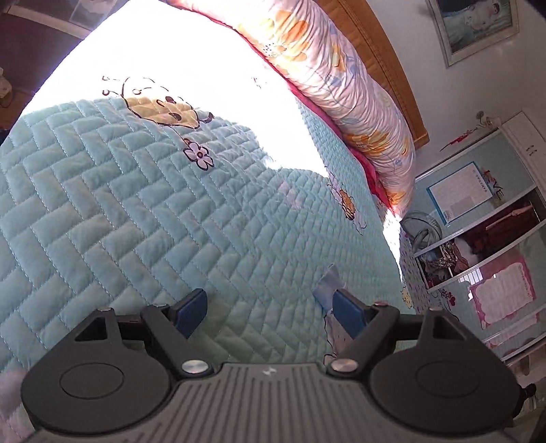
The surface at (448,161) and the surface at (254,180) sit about 264 cm from each other.
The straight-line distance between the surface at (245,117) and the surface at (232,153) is 12 cm.
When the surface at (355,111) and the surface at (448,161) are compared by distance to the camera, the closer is the surface at (355,111).
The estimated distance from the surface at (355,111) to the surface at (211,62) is 53 cm.
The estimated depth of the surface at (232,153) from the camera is 29 cm.
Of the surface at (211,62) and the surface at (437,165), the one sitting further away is the surface at (437,165).
